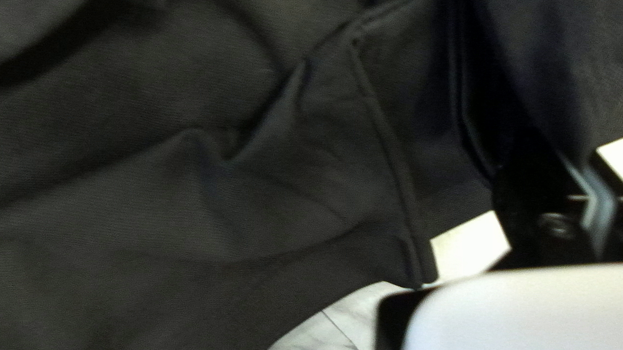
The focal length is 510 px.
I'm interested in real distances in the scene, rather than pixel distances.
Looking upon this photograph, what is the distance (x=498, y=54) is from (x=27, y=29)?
0.375 ft

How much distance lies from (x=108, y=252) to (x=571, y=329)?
0.14m

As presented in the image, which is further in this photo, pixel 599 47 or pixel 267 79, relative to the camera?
pixel 267 79

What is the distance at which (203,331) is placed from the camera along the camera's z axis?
22.0cm

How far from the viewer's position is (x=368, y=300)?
0.863 ft

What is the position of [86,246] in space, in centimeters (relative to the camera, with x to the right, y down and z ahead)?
(-7.0, 2.2, 16.4)

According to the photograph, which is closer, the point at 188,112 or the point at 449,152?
the point at 188,112

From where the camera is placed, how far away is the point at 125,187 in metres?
0.16

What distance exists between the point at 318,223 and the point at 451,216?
7.0 cm

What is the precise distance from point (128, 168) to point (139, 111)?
0.060ft

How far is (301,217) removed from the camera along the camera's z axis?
17.7 centimetres

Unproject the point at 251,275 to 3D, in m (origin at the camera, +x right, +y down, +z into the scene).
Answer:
(-0.024, 0.041, 0.211)

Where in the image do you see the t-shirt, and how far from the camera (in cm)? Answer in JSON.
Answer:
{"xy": [296, 188], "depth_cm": 17.0}

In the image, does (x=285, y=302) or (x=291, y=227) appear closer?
(x=291, y=227)

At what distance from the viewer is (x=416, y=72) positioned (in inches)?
6.52

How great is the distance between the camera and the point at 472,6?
14.6cm

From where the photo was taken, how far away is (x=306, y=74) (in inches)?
5.96

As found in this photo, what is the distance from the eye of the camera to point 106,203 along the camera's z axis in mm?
161
